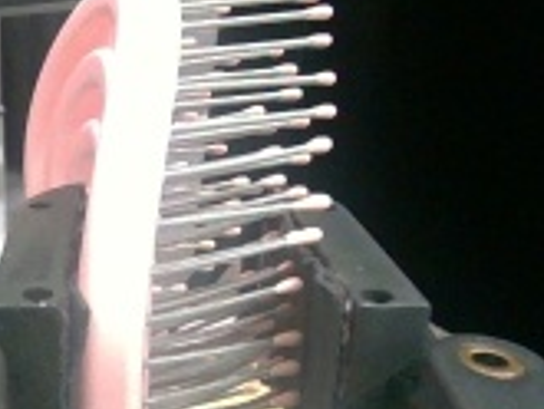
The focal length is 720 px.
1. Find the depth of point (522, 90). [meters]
1.27
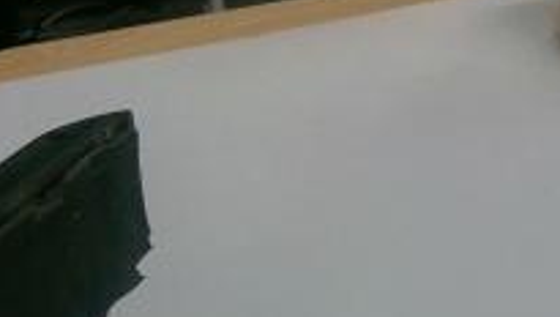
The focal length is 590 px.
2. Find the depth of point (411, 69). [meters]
0.39
